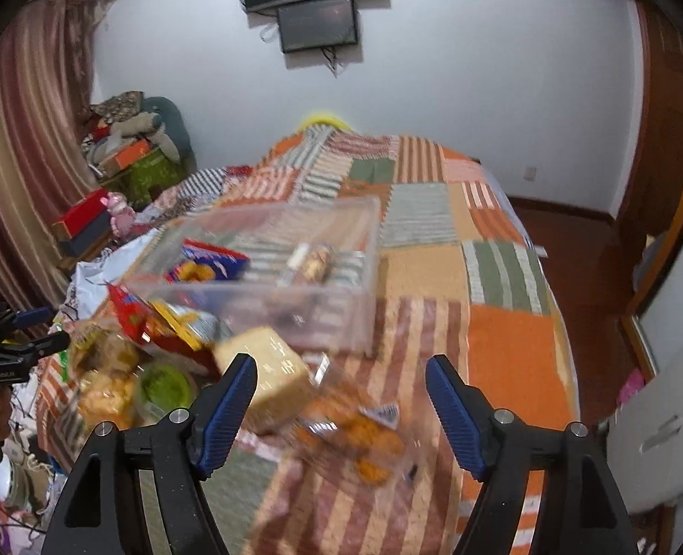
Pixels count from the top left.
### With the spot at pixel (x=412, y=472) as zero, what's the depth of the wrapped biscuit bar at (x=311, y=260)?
It's 16.1 cm deeper.

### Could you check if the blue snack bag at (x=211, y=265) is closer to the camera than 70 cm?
Yes

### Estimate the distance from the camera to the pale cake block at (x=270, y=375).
The pale cake block at (x=270, y=375) sits about 18.3 cm away.

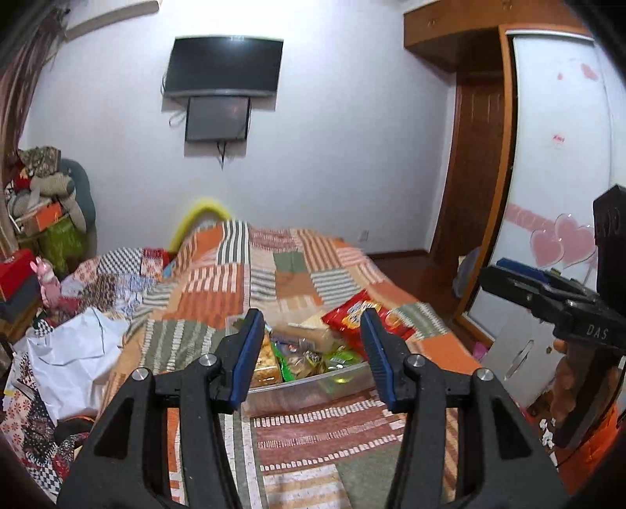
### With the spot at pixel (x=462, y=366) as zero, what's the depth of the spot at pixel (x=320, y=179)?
It's 134.7 cm deeper.

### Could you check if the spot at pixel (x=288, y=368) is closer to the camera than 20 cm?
No

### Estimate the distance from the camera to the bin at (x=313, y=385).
The bin at (x=313, y=385) sits about 26.9 cm away.

